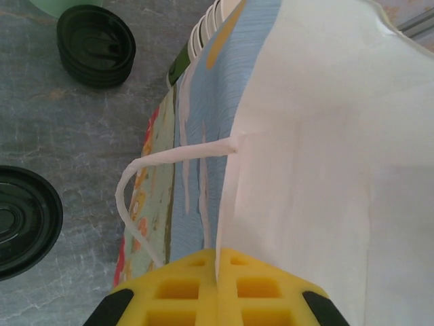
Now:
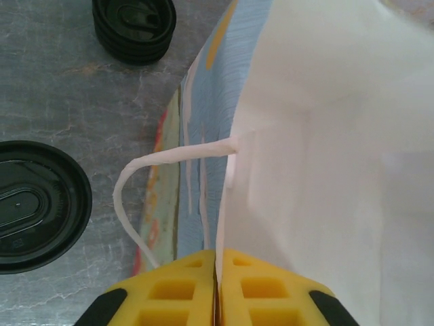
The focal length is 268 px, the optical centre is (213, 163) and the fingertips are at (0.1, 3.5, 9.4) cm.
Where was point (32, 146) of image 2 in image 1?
[6, 169]
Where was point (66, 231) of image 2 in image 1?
[39, 243]
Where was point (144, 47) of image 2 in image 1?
[107, 74]
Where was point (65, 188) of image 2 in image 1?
[38, 204]
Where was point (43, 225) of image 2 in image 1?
[18, 238]
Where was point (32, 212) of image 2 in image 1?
[8, 228]
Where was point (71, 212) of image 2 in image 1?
[44, 225]
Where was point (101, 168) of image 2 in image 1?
[70, 184]
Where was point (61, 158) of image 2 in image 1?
[32, 178]
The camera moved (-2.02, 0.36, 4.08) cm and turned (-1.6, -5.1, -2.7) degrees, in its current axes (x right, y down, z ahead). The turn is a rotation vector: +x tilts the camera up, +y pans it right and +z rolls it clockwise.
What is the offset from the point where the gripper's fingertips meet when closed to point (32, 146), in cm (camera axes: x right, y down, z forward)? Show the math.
In image 1: (6, 169)
Lens distortion: small, but the shift is too small to rely on once the turn is undone
Estimated depth ≈ 18.4 cm
Right of the camera ≈ -12.6 cm
Down from the camera ≈ -1.2 cm
Offset = (right, down, depth) - fingertips = (-12.6, -1.2, 18.4) - (0.1, 3.5, 9.4) = (-12.7, -4.7, 9.0) cm
Would closing now pinch that exact spot? no
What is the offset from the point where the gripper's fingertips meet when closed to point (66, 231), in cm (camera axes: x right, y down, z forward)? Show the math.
In image 1: (39, 243)
Lens distortion: small
Corrected for the turn = (39, 243) rotated by (1.6, 5.1, 2.7) degrees = (69, 224)
Parallax in y = 224 - 231 = -7 px, too small to triangulate
Estimated depth ≈ 18.3 cm
Right of the camera ≈ -10.2 cm
Down from the camera ≈ 4.7 cm
Offset = (right, down, depth) - fingertips = (-10.2, 4.7, 18.3) - (0.1, 3.5, 9.4) = (-10.3, 1.2, 8.9) cm
Would closing now pinch that exact spot? no
